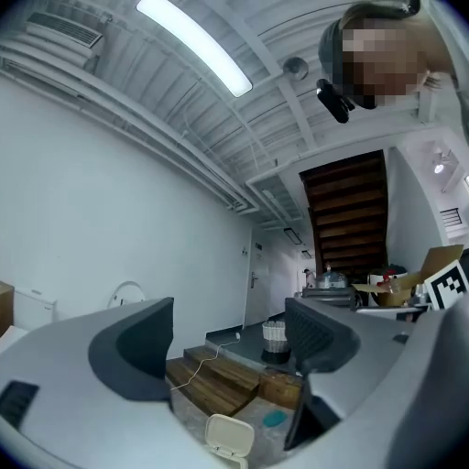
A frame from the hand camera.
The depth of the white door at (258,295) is 288.8 centimetres.
